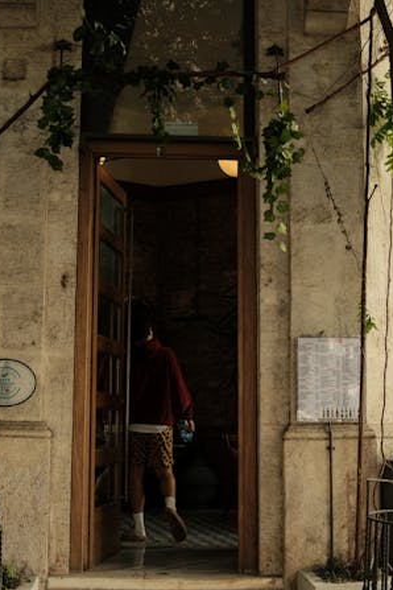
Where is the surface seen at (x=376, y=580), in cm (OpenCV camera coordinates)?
(96, 152, 506)

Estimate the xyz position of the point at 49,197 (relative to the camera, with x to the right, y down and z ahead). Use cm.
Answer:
(-109, -73, 693)

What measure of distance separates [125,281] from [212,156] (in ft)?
7.77

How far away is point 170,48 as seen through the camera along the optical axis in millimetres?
7323

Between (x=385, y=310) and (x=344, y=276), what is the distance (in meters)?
0.55

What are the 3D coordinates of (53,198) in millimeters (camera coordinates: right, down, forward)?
(-1065, -717, 6939)

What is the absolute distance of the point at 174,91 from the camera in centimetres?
705

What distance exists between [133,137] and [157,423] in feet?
8.48

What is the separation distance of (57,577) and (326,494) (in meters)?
1.99

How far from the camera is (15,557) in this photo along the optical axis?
6510 millimetres

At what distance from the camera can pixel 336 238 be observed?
6951mm

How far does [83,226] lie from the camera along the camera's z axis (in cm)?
707

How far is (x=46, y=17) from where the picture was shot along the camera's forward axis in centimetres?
707

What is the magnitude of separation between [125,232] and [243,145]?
1.78 meters

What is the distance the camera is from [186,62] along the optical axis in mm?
7309

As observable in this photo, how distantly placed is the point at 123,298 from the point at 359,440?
2632 millimetres

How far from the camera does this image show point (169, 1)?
740 cm

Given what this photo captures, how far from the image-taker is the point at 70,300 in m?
6.88
